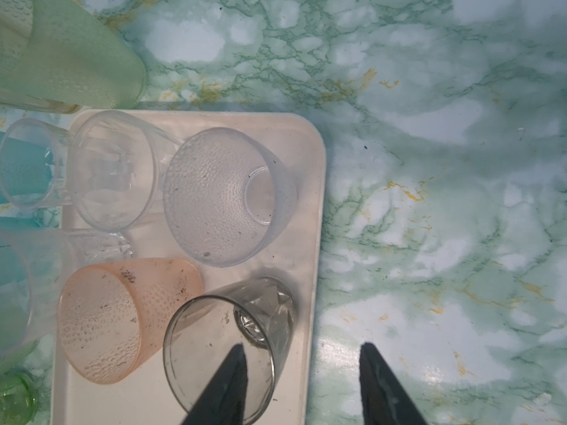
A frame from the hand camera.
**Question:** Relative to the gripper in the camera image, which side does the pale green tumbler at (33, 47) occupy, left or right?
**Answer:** Left.

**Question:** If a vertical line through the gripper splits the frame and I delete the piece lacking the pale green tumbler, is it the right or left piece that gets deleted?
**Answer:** Right.

